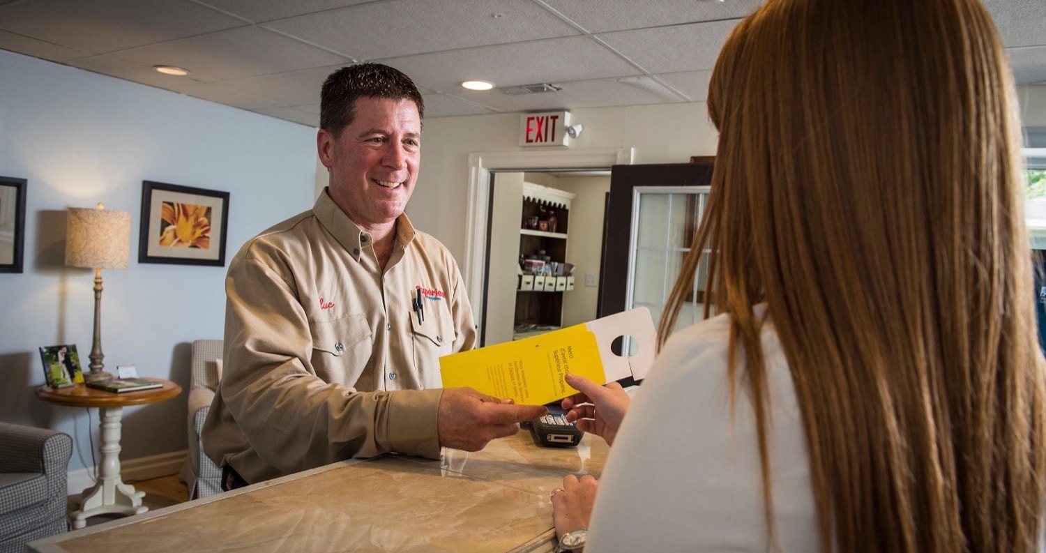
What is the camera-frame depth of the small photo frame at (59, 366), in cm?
393.0
